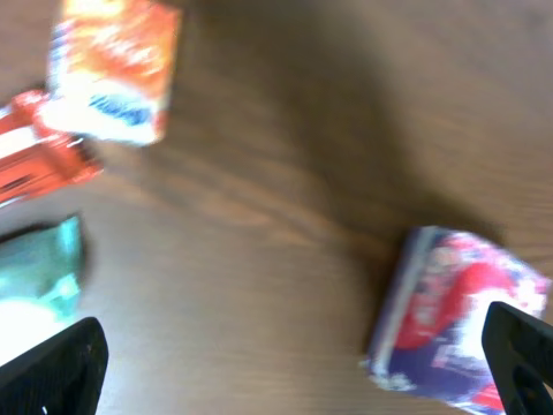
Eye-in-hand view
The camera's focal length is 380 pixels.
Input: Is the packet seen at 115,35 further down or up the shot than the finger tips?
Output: Up
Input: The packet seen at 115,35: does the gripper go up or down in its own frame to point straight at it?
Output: Up
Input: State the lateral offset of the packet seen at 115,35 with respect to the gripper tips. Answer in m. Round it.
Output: Left: 0.08 m
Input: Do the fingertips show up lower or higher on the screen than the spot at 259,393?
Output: Higher
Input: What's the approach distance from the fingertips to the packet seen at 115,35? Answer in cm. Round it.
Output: Approximately 12 cm
